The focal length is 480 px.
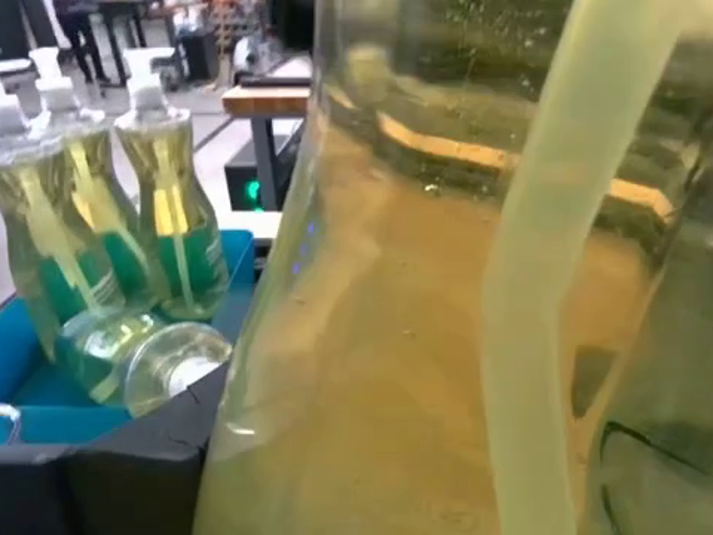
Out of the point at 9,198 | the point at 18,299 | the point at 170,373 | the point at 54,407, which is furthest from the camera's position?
the point at 18,299

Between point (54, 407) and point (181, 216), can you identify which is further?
point (181, 216)

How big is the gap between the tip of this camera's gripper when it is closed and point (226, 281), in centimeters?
43.6

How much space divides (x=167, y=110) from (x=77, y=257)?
150 millimetres

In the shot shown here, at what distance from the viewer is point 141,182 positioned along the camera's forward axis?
17.66 inches

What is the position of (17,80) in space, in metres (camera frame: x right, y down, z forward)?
(-0.267, -0.147, 0.387)

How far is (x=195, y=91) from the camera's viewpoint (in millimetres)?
4571

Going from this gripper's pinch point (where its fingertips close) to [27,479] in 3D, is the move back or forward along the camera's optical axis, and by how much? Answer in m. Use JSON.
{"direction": "back", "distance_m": 0.074}

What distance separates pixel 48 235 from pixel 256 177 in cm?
150.8

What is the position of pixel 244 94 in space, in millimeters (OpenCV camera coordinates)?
(-376, -582, 1635)

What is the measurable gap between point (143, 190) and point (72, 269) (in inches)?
3.65

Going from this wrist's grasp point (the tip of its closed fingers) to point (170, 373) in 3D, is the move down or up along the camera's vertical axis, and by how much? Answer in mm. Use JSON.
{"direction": "down", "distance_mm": 38}

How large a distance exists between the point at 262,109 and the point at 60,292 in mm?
1311

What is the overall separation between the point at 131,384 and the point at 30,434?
0.408ft

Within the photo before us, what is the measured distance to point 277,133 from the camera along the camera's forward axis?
5.844 ft

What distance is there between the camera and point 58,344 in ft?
1.31

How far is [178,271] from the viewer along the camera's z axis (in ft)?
1.60

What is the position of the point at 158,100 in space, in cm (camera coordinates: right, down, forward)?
(-17.0, -14.3, 41.9)

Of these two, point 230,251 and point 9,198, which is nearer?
point 9,198

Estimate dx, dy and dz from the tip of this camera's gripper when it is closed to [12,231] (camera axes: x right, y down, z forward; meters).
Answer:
(-0.291, -0.049, 0.286)

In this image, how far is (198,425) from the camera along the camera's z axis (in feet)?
0.21

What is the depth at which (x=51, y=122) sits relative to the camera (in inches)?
16.04

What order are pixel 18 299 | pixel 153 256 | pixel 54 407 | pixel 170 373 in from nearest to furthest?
pixel 170 373
pixel 54 407
pixel 18 299
pixel 153 256

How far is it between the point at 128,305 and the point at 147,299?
0.76 inches

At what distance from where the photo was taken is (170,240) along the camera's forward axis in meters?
0.47

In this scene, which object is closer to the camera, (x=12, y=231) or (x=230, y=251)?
(x=12, y=231)

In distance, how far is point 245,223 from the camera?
2.165 ft
